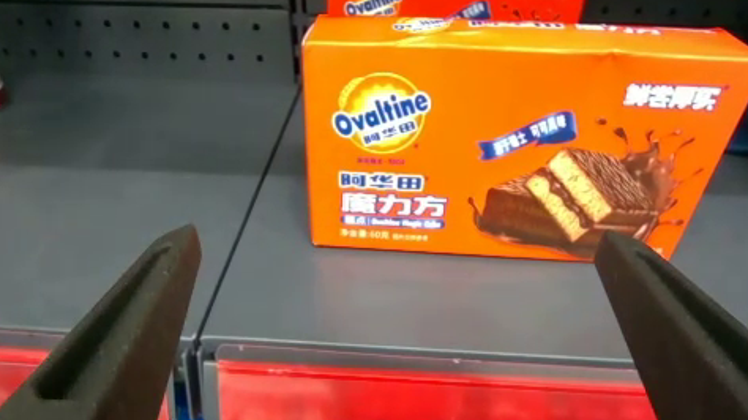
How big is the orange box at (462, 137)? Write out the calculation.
True span ~ 18.8 cm
Endpoints: (306, 132), (723, 147)
Span in pixels = sqrt((723 - 306)**2 + (147 - 132)**2) = 417 px
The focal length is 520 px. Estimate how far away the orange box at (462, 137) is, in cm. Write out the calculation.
Depth = focal length * true span / span in pixels = 520 * 18.8 / 417 = 23.4 cm
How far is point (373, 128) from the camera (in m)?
0.24
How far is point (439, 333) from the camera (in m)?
0.23
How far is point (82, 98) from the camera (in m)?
0.41
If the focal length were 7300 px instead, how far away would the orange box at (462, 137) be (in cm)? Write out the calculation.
Depth = focal length * true span / span in pixels = 7300 * 18.8 / 417 = 329.1 cm
